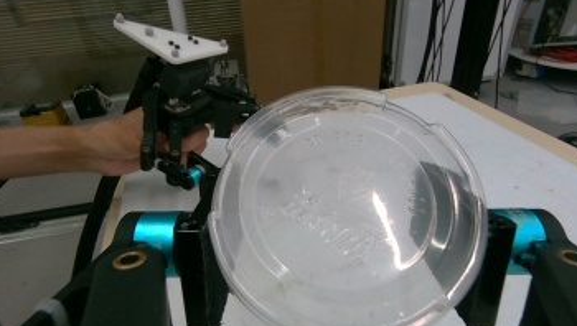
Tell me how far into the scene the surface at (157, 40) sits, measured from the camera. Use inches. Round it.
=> around 12 inches
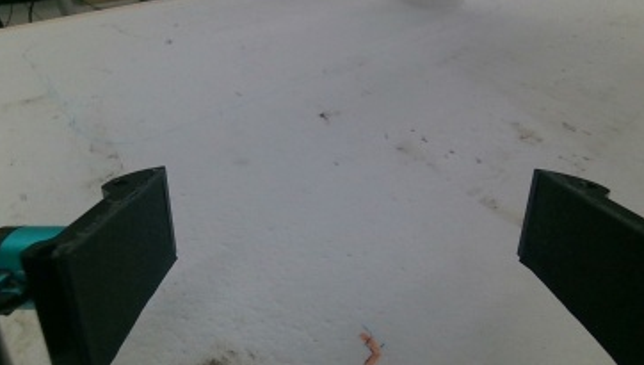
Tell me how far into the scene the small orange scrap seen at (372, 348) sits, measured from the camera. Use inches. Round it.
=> around 5 inches
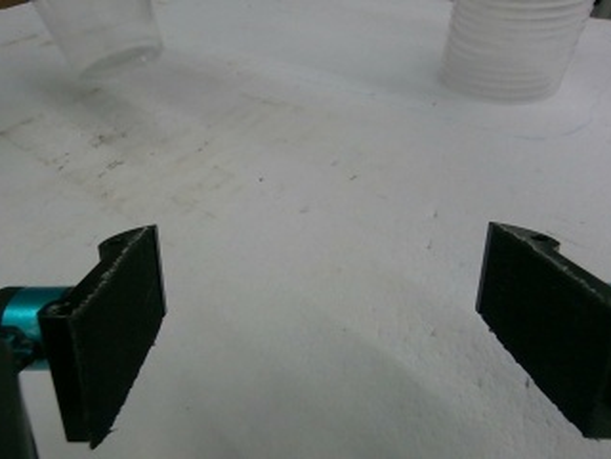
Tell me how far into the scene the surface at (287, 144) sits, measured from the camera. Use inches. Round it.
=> around 9 inches
